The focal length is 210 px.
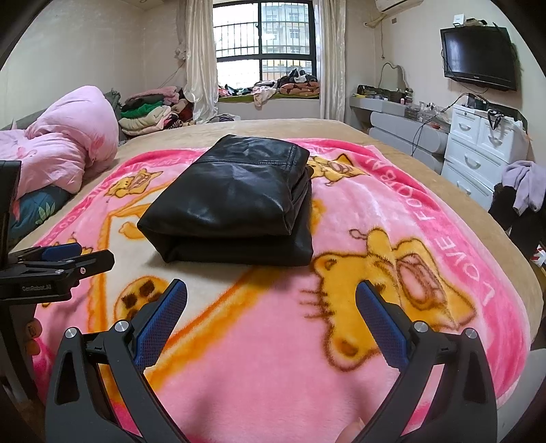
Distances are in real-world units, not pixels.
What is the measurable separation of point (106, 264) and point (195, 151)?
28.33 inches

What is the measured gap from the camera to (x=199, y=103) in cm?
227.5

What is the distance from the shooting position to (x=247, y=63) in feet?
8.778

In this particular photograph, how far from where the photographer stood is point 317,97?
2455 millimetres

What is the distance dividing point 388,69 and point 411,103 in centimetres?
80.1

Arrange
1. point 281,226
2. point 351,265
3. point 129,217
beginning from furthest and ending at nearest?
point 129,217
point 351,265
point 281,226

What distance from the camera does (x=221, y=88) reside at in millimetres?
2517

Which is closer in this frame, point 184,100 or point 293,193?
point 293,193

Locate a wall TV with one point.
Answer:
[478, 58]

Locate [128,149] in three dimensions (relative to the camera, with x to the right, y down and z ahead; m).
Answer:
(-0.990, -0.512, 1.136)

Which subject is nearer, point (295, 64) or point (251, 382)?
point (251, 382)

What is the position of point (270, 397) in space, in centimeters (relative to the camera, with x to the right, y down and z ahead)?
(-0.1, 13.5, 12.1)

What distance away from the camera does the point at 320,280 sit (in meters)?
0.227

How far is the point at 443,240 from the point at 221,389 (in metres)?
0.374

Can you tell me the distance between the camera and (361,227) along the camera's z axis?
0.982 ft

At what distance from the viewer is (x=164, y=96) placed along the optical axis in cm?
177.0

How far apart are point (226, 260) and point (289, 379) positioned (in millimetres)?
162

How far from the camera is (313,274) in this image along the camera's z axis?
237 millimetres

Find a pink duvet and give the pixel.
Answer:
[65, 153]
